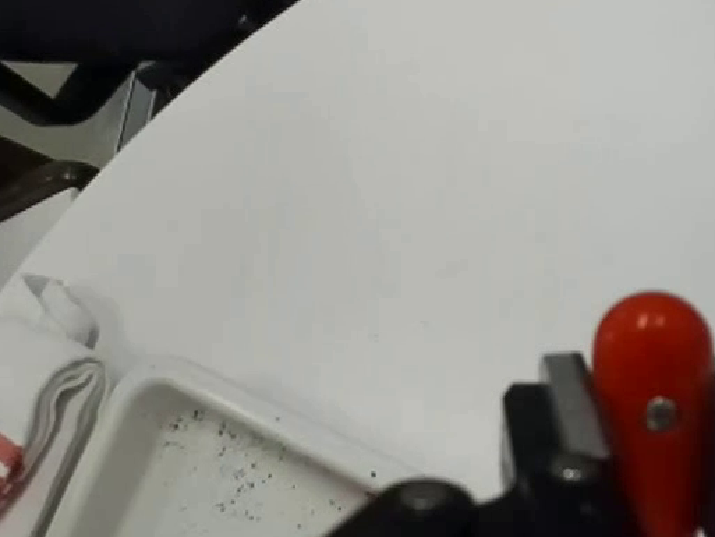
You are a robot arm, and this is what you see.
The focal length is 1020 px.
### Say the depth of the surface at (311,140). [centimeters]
48 centimeters

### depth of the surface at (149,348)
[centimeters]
50 centimeters

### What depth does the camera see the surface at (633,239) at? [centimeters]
36 centimeters

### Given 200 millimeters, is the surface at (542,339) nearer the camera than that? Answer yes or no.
No

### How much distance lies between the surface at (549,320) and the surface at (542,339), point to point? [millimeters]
8 millimeters

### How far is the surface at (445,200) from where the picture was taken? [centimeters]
42 centimeters

